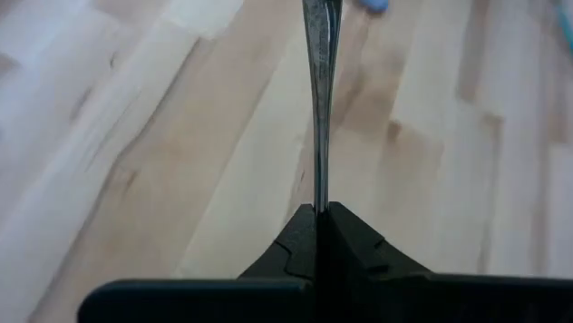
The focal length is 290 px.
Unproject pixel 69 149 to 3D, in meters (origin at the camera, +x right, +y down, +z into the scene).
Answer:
(-0.121, -0.007, 0.163)

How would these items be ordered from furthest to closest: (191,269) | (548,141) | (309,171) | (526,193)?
1. (548,141)
2. (526,193)
3. (309,171)
4. (191,269)

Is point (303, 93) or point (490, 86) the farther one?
point (490, 86)

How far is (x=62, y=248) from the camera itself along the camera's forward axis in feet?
0.483

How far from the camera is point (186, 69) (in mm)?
193

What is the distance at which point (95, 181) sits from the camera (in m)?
0.160

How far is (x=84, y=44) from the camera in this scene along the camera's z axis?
0.609ft

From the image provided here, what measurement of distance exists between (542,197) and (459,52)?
0.129m

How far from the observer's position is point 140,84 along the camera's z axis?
0.184m

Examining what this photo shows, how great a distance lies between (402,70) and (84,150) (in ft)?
0.724

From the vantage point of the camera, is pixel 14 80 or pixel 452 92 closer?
pixel 14 80

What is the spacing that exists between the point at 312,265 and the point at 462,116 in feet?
0.693

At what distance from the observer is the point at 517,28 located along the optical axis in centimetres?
26.5

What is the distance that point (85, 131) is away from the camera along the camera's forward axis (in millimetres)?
168

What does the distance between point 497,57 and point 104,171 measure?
0.310m

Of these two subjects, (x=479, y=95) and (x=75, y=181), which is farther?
(x=479, y=95)

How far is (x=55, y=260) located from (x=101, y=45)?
0.130 m

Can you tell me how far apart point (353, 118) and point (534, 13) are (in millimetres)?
231

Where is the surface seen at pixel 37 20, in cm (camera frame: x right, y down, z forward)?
(-15.7, -8.9, 18.5)

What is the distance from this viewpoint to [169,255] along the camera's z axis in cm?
15.5

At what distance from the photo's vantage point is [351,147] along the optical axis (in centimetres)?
19.6

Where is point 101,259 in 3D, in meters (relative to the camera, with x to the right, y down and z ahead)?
(-0.094, 0.050, 0.149)

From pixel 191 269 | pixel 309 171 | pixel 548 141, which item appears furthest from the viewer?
pixel 548 141
